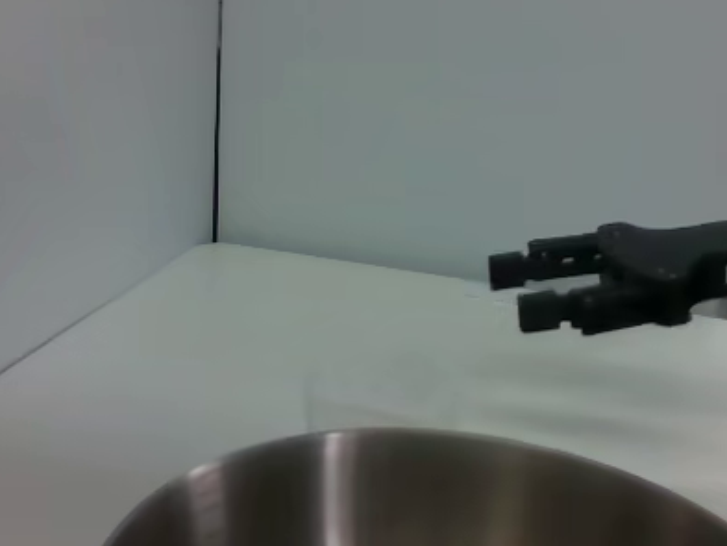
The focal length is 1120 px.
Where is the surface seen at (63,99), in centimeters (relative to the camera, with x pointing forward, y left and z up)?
(68.2, 18.4, 10.7)

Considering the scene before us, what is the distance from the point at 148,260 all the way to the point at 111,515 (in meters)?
0.342

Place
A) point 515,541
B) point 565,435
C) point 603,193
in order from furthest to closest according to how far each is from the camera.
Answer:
point 603,193, point 565,435, point 515,541

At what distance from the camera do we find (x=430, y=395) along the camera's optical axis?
26.78 inches

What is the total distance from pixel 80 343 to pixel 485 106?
35.2 centimetres

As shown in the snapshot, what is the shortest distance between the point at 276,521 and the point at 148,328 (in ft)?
1.205

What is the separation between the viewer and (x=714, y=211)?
0.834 m

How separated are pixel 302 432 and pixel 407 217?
318 millimetres

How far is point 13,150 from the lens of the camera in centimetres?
63.8

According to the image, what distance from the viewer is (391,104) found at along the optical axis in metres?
0.878

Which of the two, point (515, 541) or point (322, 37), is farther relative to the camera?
point (322, 37)

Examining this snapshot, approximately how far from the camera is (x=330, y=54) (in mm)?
879

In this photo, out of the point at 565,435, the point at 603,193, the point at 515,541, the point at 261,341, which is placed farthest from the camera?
the point at 603,193

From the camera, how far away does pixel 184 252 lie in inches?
35.69

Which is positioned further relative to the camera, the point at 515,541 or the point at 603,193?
the point at 603,193

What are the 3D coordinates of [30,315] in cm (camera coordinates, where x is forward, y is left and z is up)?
(68.4, 20.6, -2.6)

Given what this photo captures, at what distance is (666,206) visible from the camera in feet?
2.764

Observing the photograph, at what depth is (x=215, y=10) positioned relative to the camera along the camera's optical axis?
2.905 ft

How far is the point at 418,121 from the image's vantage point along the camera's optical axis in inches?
34.49

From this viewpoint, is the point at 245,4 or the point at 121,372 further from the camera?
the point at 245,4

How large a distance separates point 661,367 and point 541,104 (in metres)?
0.219

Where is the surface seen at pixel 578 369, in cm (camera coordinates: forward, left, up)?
(73.2, -13.6, -6.1)

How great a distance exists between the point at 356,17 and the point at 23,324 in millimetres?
357
